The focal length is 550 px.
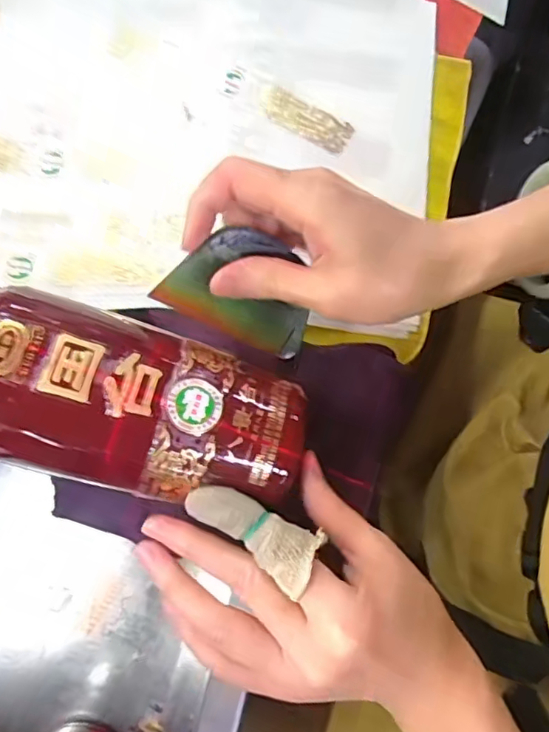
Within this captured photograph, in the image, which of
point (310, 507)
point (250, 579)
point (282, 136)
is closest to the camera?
point (250, 579)

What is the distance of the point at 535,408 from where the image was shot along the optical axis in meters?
0.396

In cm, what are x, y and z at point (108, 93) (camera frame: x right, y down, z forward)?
(-11.9, -19.6, 39.8)

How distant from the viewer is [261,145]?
0.391m

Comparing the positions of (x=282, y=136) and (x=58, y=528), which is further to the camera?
(x=282, y=136)

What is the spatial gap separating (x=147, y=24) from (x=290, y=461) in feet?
1.116

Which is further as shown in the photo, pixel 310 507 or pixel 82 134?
pixel 82 134

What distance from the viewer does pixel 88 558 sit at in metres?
0.347

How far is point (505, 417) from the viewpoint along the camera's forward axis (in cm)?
39.5

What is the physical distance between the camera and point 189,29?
408mm

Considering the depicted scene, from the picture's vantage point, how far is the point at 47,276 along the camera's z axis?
1.220 feet

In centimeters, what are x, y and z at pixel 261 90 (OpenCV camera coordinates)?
(-0.9, -19.8, 39.7)

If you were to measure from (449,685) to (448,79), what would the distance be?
1.278 ft

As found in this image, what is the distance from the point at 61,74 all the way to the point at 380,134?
0.765 ft

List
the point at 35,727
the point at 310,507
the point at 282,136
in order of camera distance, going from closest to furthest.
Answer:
the point at 310,507 < the point at 35,727 < the point at 282,136

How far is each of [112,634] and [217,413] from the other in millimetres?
182

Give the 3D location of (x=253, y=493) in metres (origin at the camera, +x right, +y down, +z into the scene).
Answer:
(-0.010, 0.060, 0.260)

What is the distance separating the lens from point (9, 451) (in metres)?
0.251

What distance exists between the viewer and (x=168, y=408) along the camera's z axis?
24.5cm

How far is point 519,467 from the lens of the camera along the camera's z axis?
14.85 inches

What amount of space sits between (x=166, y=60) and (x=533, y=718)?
1.615 feet

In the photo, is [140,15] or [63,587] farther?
[140,15]

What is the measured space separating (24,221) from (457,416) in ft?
1.235
